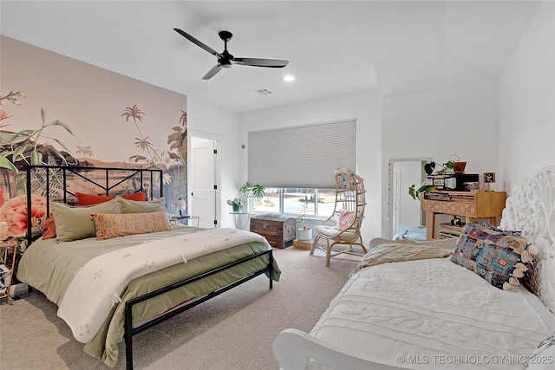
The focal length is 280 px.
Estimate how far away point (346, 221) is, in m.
4.203
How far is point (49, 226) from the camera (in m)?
2.830
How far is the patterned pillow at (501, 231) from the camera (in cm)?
178.9
